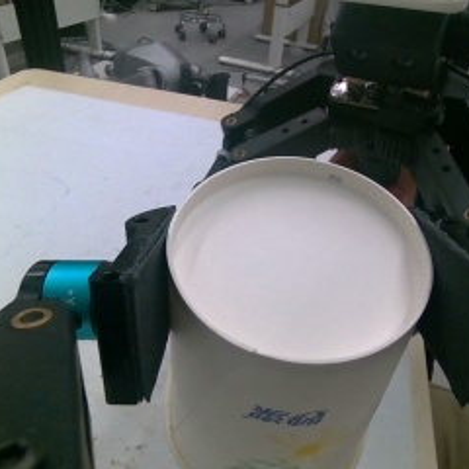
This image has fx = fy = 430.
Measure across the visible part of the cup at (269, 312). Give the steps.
Real span ≈ 4.9 cm
Opposite edges: (172, 312), (421, 312)
Span in pixels = 421 − 172 = 249 px
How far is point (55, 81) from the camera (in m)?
0.61
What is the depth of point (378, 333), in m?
0.08
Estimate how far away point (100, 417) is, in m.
0.23
